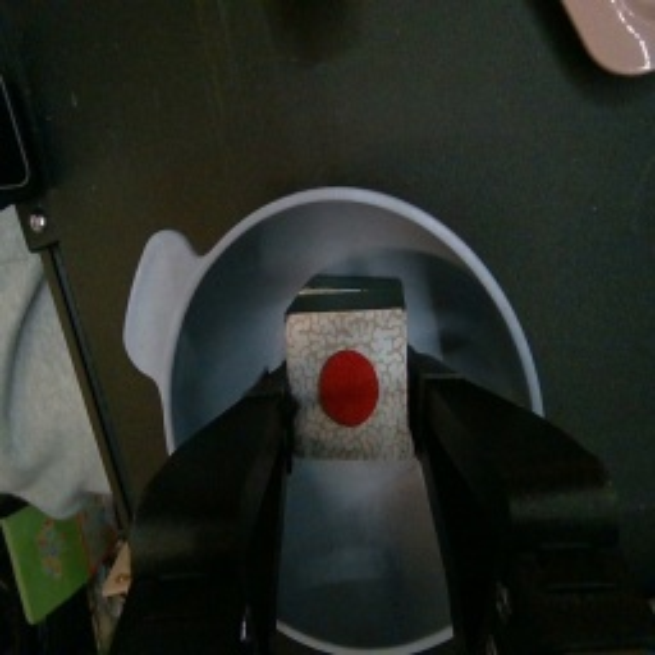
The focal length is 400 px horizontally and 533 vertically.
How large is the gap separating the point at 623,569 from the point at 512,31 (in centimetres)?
13.3

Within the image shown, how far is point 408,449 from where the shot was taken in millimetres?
125

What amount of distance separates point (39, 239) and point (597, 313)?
0.26 meters

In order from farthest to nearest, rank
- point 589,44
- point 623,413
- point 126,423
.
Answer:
point 126,423 > point 623,413 > point 589,44

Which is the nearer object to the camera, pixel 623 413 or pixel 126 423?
pixel 623 413

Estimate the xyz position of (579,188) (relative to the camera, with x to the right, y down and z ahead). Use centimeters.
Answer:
(9.3, -3.9, 14.6)

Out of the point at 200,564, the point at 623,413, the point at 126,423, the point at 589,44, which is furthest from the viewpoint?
the point at 126,423

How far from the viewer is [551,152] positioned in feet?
0.48

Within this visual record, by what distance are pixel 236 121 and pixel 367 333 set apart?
97mm

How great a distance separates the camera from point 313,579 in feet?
0.53

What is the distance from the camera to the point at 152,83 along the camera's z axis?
17.6 centimetres

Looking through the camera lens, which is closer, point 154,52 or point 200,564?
point 200,564

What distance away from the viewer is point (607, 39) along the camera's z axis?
130 millimetres

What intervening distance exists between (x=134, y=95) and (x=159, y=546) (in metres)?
0.16

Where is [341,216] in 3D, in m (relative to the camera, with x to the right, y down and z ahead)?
(0.005, -0.027, 0.128)

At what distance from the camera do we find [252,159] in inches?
6.77

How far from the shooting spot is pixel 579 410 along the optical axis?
6.24 inches

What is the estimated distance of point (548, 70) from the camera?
14.1 centimetres

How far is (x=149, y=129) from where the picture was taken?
18.0 cm

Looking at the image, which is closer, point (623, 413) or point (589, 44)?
point (589, 44)

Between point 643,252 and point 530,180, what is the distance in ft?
0.15

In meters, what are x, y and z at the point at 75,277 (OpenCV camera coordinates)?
(-0.129, -0.020, 0.205)
